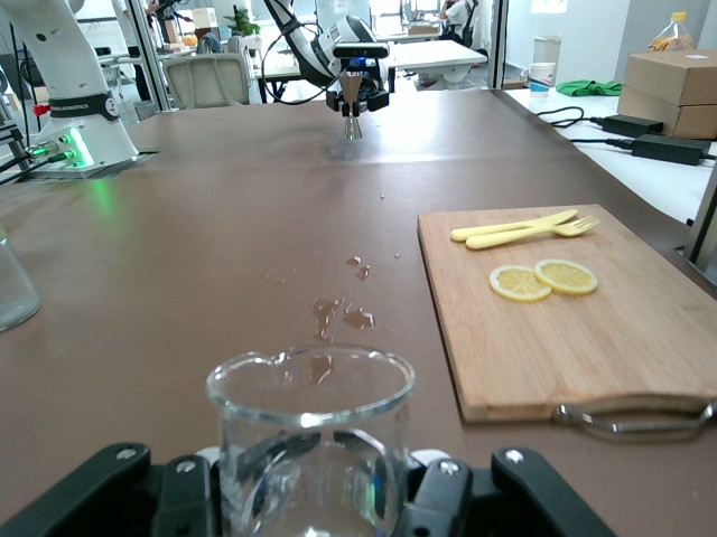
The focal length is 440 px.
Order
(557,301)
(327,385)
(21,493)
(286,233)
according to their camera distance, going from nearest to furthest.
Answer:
(327,385) < (21,493) < (557,301) < (286,233)

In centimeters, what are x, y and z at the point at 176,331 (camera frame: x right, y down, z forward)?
(-18.1, 6.0, 42.3)

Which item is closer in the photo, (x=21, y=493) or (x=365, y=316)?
(x=21, y=493)

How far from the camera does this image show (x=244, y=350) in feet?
1.286

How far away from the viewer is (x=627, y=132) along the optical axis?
2.922ft

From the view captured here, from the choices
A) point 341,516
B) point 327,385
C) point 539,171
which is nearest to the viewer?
point 341,516

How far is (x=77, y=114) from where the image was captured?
2.892ft

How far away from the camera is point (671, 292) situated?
15.38 inches

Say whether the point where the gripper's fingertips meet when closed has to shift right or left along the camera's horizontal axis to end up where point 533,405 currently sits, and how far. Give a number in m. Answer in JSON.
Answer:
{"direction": "right", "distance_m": 0.129}

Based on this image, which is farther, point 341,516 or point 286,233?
point 286,233

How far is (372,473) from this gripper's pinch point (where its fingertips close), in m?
0.055

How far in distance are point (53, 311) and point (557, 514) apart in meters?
0.535

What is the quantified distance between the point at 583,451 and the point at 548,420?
0.095 ft

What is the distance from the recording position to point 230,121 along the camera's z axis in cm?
131.8

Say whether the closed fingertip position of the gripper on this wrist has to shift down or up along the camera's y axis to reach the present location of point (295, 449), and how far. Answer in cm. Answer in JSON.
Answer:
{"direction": "up", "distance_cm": 1.9}

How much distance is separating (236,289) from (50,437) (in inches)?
8.44

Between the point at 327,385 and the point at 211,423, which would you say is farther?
the point at 211,423

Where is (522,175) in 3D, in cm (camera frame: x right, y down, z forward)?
(27.2, -16.1, 73.0)

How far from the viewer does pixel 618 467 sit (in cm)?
27.0

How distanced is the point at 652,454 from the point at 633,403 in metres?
0.034

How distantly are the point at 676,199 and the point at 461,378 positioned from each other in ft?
1.642

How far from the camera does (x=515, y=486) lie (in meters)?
0.098

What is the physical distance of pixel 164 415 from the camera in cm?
33.2

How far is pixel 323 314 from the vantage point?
43.0 cm

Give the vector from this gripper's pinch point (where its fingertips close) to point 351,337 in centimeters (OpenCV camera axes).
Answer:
(0.2, 0.2, 23.4)

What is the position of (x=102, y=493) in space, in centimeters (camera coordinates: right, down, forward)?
(-5.6, 4.8, 9.3)

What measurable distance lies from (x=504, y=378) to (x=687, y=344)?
15.1 cm
